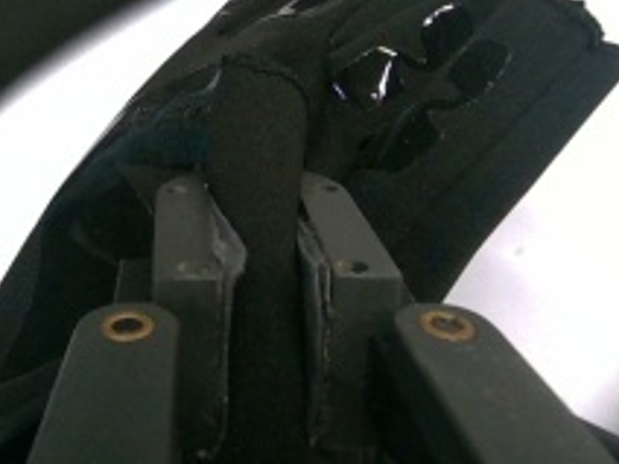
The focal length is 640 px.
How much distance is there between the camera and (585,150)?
0.616 feet

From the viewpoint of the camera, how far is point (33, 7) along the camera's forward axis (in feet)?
0.576

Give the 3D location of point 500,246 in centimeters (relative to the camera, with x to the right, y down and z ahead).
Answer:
(4.7, 0.3, 17.3)

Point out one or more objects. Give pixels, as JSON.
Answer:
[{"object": "black glove", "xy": [389, 59]}]

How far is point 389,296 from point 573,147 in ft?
0.423

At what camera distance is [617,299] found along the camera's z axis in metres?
0.171

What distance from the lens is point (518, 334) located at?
0.539 feet

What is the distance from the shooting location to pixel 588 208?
0.592 ft

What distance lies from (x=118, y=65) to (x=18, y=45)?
0.030 meters

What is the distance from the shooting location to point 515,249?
6.82 inches

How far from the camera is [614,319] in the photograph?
0.553 feet

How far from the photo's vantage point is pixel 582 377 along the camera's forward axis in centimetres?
16.2

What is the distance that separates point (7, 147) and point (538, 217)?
5.72 inches

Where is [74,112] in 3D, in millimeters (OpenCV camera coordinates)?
(-68, -35, 175)

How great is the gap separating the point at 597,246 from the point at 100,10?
15.3 centimetres
